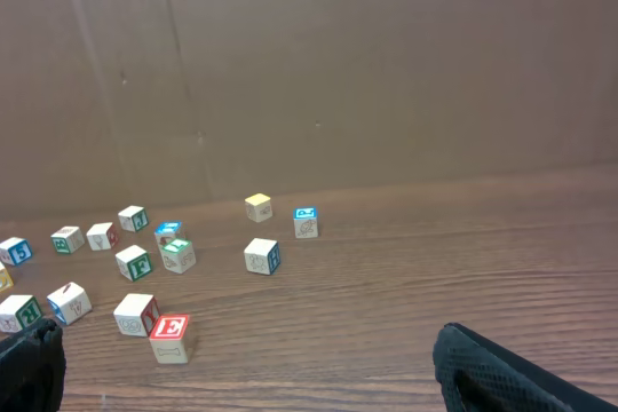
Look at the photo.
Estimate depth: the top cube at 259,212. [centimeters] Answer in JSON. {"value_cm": 54.8}
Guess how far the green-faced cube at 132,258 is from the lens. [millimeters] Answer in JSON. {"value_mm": 455}
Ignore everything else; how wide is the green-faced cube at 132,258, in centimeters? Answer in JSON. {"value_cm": 3.9}
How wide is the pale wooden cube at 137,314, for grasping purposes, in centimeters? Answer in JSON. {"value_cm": 4.4}
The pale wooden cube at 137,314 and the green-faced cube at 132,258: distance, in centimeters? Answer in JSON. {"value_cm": 11.0}
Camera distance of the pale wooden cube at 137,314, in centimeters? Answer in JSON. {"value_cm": 36.0}
